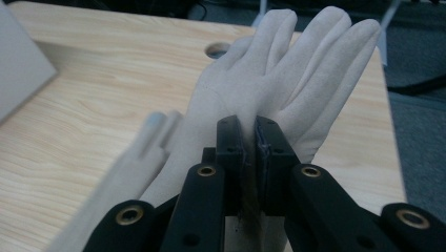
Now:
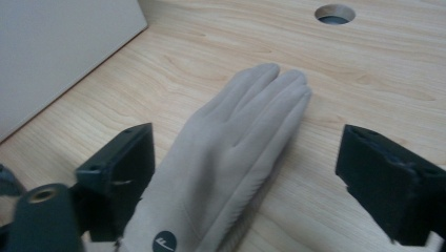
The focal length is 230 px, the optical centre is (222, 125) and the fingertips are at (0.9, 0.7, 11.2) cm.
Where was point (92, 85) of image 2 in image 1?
[1, 138]
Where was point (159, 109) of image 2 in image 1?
[77, 151]
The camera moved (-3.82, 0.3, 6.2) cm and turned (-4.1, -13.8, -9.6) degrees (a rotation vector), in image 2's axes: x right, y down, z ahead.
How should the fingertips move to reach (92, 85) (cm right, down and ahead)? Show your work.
In image 1: (1, 138)
Lens distortion: small
Without the rotation = (1, 138) rotated by (4.1, 13.8, 9.6) degrees = (90, 94)
Disparity in y = 94 - 85 = 9 px, too small to triangulate
Estimated depth ≈ 28.5 cm
Right of the camera ≈ -16.4 cm
Down from the camera ≈ -5.0 cm
From the fingertips = (right, down, depth) - fingertips = (-16.4, -5.0, 28.5) - (0.9, 0.7, 11.2) = (-17.3, -5.7, 17.3) cm
Between the fingers? no
